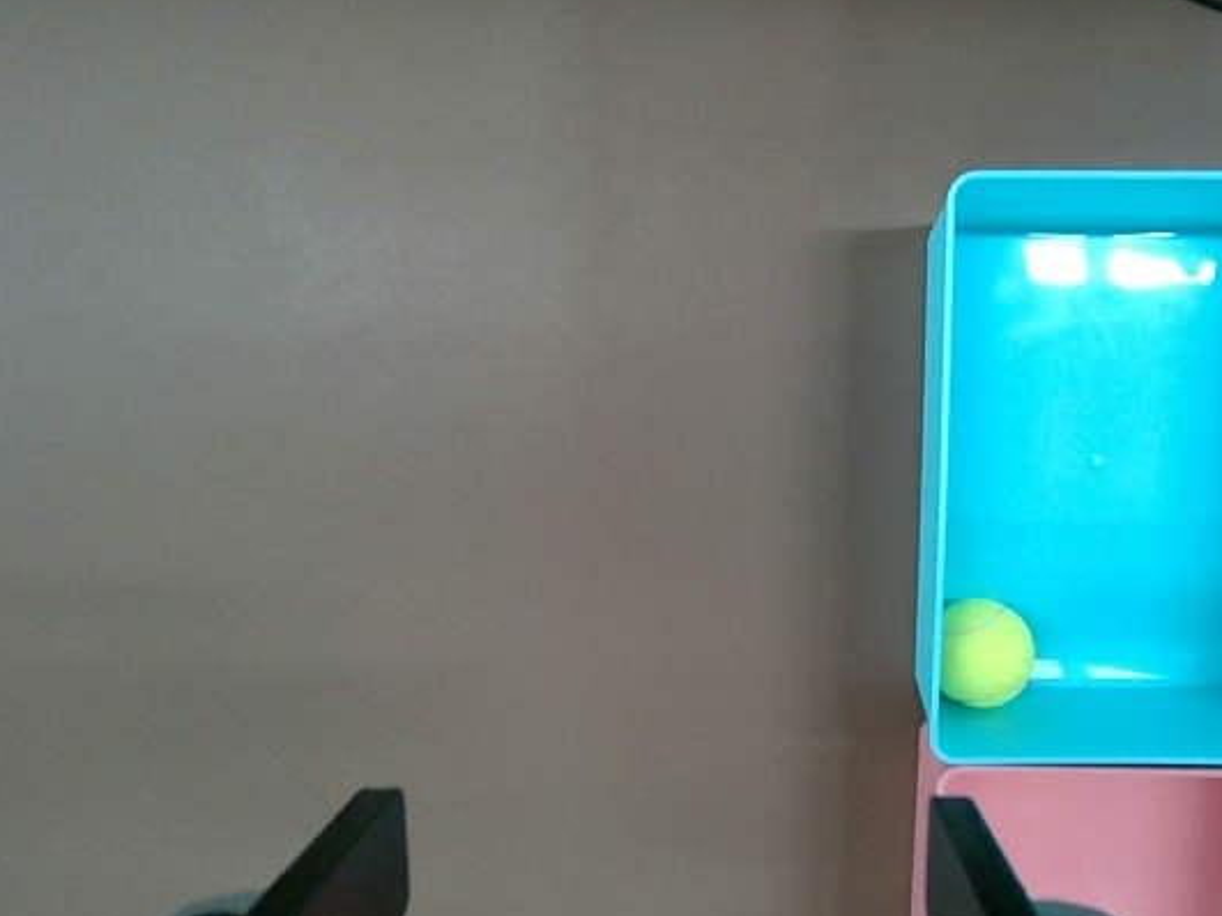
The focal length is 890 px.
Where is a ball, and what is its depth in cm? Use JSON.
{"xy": [986, 638], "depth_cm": 53.6}
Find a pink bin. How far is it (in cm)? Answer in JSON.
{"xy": [1216, 866], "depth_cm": 60.8}
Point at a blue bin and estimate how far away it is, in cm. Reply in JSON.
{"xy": [1165, 350], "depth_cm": 56.8}
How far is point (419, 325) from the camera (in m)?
0.576
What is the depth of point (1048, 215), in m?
0.529
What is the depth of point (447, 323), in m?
0.575
